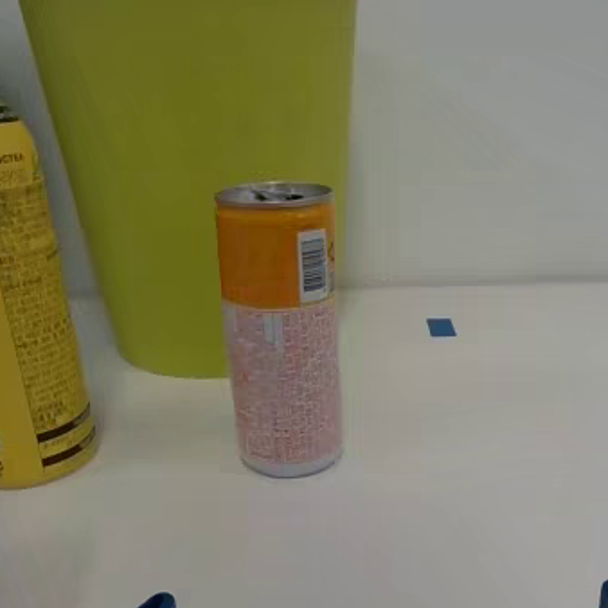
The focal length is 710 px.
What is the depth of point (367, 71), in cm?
54.3
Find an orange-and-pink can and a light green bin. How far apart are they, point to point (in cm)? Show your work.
Orange-and-pink can: pixel (283, 331), depth ~ 30.8 cm
Light green bin: pixel (196, 134), depth ~ 37.6 cm
Offset across the image ~ 12.7 cm
Depth offset = 37.6 - 30.8 = 6.8 cm
Distance = sqrt(offset across the image**2 + depth offset**2) = sqrt(12.7**2 + 6.8**2) = 14.4 cm
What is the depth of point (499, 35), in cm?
54.1
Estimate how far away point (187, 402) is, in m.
0.42
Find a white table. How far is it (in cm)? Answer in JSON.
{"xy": [556, 545], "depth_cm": 30.2}
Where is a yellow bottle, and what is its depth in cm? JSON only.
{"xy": [15, 303], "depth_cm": 30.1}
